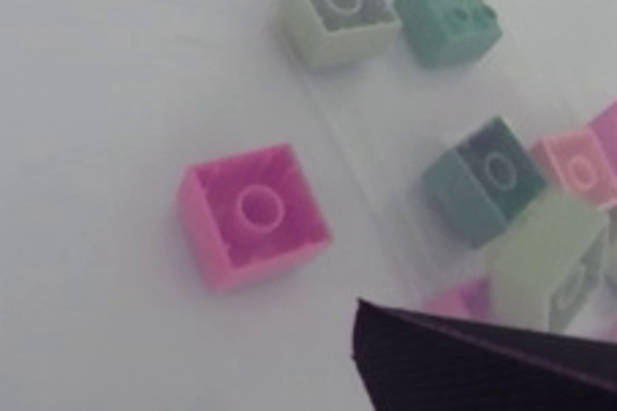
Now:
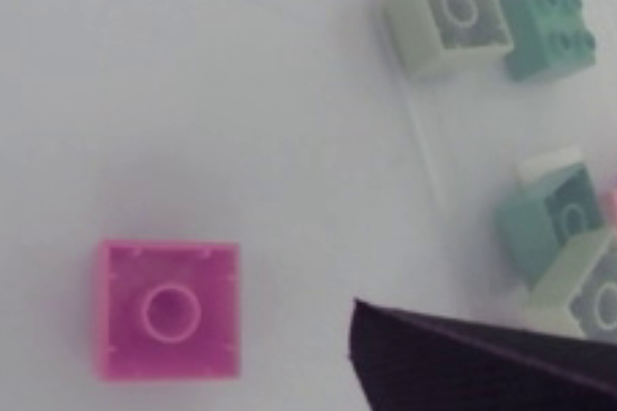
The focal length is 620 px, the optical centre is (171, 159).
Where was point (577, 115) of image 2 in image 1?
[495, 83]
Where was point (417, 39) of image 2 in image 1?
[305, 32]
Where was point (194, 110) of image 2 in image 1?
[114, 123]
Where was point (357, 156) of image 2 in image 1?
[272, 144]
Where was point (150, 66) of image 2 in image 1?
[73, 94]
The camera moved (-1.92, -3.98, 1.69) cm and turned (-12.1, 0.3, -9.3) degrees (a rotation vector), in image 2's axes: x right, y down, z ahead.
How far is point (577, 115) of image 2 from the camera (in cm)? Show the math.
Same point in image 1: (495, 83)
Lens distortion: too large to triangulate
Depth ~ 20.6 cm
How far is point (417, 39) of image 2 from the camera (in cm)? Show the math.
Same point in image 1: (305, 32)
Lens distortion: too large to triangulate
Depth ~ 17.3 cm
